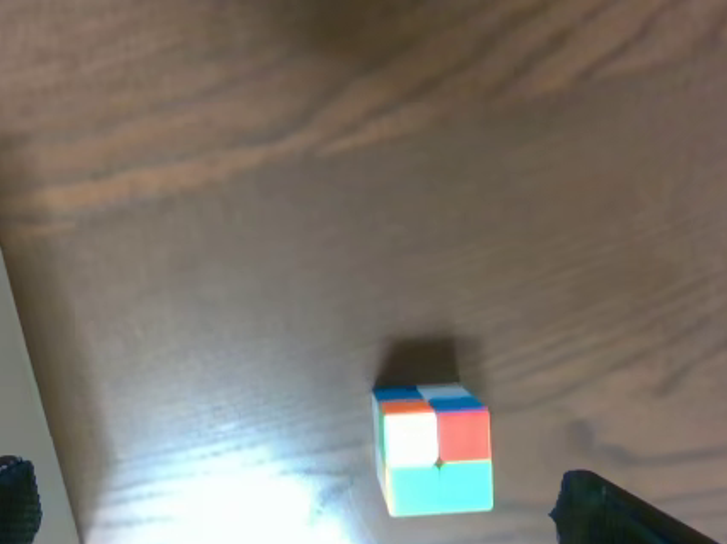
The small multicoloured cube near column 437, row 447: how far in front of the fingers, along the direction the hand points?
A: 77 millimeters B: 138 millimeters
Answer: B: 138 millimeters
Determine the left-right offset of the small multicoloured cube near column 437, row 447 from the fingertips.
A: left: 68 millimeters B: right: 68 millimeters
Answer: B: right: 68 millimeters
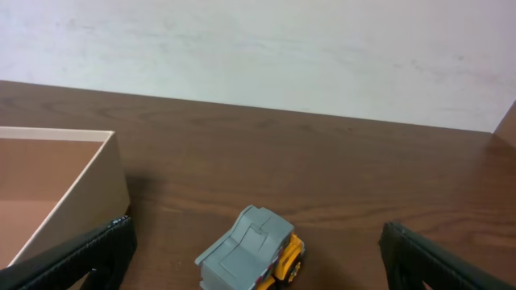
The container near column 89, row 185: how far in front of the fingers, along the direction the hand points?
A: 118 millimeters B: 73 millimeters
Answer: A: 118 millimeters
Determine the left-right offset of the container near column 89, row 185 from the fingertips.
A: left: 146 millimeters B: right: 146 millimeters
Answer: A: left: 146 millimeters
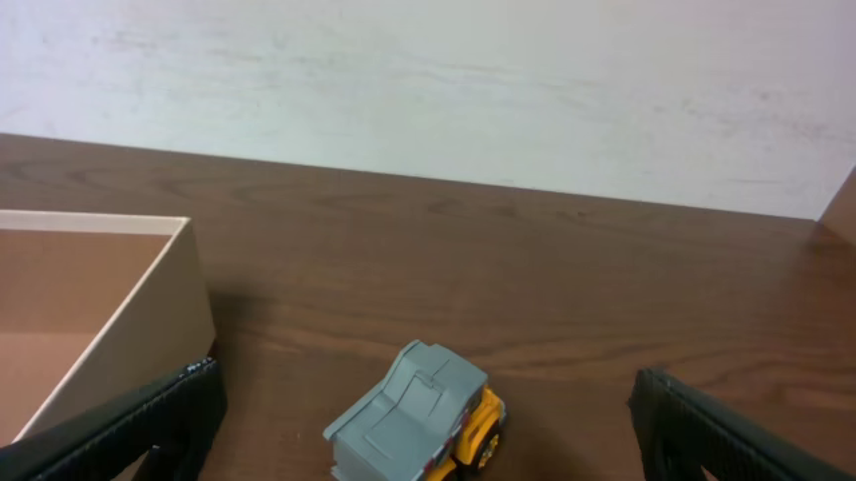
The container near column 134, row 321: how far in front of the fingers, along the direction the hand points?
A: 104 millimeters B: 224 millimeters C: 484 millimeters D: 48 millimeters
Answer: A: 104 millimeters
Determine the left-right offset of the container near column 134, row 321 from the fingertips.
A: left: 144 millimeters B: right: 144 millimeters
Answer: A: left: 144 millimeters
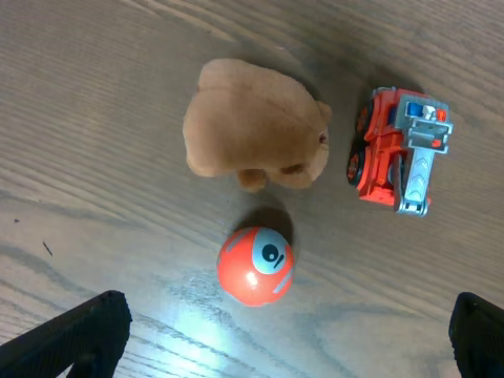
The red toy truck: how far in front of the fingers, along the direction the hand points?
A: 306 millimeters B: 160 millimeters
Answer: B: 160 millimeters
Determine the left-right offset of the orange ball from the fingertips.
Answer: left: 19 millimeters
